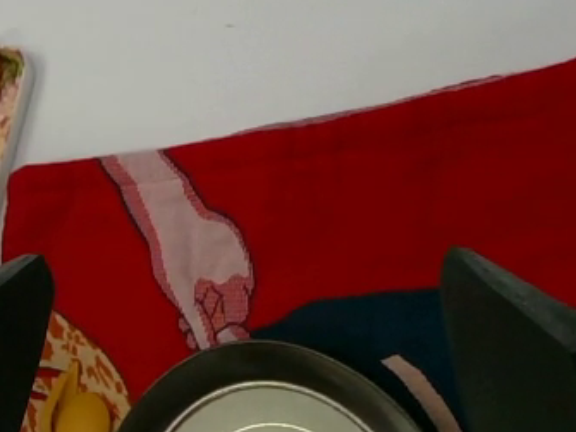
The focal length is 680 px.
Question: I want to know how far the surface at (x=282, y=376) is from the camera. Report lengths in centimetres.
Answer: About 36.3 centimetres from the camera.

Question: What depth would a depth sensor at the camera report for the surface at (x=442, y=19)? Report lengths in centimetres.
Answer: Estimated at 38.0 centimetres.

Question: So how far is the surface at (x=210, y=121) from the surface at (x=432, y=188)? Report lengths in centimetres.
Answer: Straight line: 15.8 centimetres.

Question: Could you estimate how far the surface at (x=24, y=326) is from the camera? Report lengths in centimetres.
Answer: It's 13.2 centimetres away.

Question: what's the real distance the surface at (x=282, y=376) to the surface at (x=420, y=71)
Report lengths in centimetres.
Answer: About 18.3 centimetres apart.

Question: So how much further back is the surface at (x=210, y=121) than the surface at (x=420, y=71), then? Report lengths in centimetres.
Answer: Just about 6.1 centimetres.

